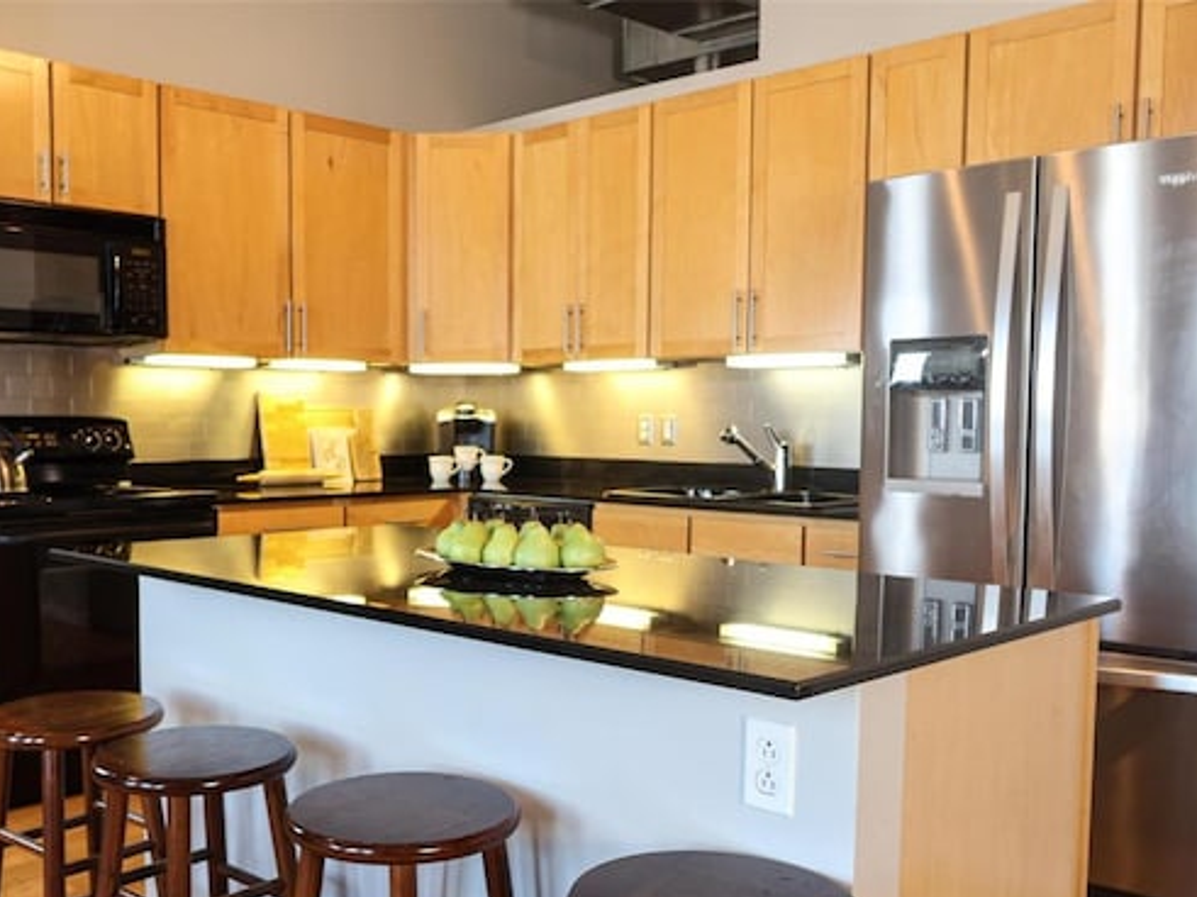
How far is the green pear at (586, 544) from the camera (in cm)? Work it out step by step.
Endpoints: (558, 547), (606, 547)
Physical span ≈ 8.0 cm
Span in the image = 606 − 558 = 48 px
Focal length ≈ 1240 px
Distance from the camera = focal length × physical span / span in the image = 1240 × 8.0 / 48 = 206.7 cm
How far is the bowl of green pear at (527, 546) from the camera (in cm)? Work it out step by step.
Endpoints: (420, 553), (610, 561)
Physical span ≈ 32.6 cm
Span in the image = √((610 − 420)² + (561 − 553)²) = 190 px
Distance from the camera = focal length × physical span / span in the image = 1240 × 32.6 / 190 = 212.8 cm
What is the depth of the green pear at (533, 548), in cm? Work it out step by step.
Endpoints: (536, 521), (536, 569)
Physical span ≈ 8.2 cm
Span in the image = 569 − 521 = 48 px
Distance from the camera = focal length × physical span / span in the image = 1240 × 8.2 / 48 = 211.8 cm
